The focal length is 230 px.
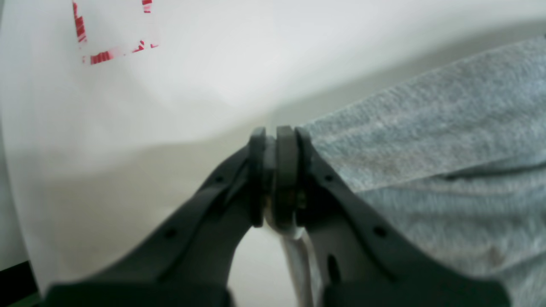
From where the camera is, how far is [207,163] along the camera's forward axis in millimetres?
221

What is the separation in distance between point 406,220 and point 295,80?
0.449ft

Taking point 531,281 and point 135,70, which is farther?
point 135,70

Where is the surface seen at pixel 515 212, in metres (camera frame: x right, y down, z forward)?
(0.158, 0.038, 0.151)

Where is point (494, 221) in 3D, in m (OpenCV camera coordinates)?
(0.146, 0.044, 0.154)

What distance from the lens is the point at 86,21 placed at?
0.251 meters

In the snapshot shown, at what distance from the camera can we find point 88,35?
9.83 inches

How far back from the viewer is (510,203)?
14.9 cm

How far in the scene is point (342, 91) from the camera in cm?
18.9

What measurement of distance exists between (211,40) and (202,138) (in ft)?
0.299

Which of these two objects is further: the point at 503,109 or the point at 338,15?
the point at 338,15

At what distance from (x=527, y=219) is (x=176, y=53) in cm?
30.6

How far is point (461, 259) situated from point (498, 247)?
24mm

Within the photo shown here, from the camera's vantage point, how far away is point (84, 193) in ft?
0.830

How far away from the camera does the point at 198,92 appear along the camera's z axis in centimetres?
21.9

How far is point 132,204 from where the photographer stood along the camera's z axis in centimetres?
23.8

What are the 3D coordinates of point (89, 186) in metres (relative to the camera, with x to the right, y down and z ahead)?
(-0.205, 0.033, 0.250)

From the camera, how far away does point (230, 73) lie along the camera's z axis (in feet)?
0.692

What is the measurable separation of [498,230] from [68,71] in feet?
1.381

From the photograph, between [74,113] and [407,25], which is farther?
[74,113]

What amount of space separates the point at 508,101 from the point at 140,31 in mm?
307
